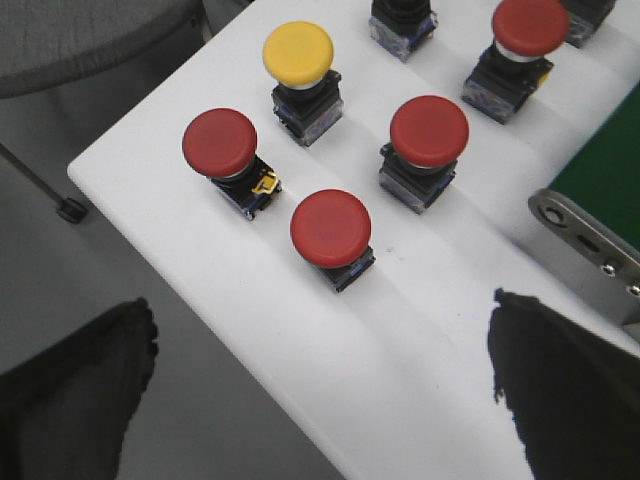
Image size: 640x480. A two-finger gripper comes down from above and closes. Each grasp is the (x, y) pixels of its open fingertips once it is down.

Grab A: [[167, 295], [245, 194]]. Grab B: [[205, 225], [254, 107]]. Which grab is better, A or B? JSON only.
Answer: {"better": "B", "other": "finger_hits_object"}

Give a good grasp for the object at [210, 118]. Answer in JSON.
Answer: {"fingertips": [[185, 192], [279, 137]]}

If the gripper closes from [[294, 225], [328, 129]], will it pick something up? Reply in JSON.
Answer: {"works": false, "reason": "finger_hits_object"}

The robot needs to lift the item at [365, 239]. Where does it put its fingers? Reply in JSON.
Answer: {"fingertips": [[277, 255], [389, 231]]}

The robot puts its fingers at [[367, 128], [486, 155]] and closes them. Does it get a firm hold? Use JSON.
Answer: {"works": true}

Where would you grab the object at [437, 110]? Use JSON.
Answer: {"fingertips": [[368, 142], [478, 168]]}

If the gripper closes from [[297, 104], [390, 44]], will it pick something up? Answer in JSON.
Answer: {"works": false, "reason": "finger_hits_object"}

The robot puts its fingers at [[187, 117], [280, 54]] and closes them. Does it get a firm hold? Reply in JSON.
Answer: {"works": false, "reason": "finger_hits_object"}

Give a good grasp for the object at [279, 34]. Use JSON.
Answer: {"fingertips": [[255, 93], [355, 73]]}

